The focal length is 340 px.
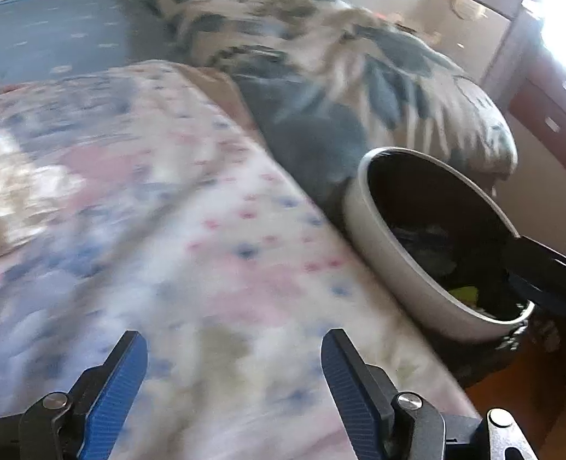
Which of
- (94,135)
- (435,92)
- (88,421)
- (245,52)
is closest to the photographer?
(88,421)

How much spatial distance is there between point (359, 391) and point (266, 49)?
1.377ft

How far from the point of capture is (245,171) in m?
0.242

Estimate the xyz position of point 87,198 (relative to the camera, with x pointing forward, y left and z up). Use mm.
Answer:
(190, 124, 22)

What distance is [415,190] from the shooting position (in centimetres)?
34.5

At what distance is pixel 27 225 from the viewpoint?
145 mm

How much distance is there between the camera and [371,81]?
1.339ft

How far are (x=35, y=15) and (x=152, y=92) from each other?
40.30 inches

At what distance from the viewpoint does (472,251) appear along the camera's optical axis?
0.336 metres

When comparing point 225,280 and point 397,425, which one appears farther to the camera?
point 225,280

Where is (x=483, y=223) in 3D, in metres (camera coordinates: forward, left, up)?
(0.328, -0.224, 0.010)

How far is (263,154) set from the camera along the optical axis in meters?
0.266

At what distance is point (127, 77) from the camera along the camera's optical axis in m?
0.314

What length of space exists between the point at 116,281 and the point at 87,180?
89mm

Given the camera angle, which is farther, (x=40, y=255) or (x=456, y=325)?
(x=456, y=325)

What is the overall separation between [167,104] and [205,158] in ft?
0.303

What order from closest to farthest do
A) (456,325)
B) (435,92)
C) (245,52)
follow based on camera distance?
1. (456,325)
2. (245,52)
3. (435,92)

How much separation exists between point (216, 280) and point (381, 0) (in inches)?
46.49

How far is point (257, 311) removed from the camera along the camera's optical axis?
170 mm

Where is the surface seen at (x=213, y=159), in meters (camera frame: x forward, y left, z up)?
(0.247, 0.052, 0.053)

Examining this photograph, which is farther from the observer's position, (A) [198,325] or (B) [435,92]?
(B) [435,92]

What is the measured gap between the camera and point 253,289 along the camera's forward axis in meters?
0.179

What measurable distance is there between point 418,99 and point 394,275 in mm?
312
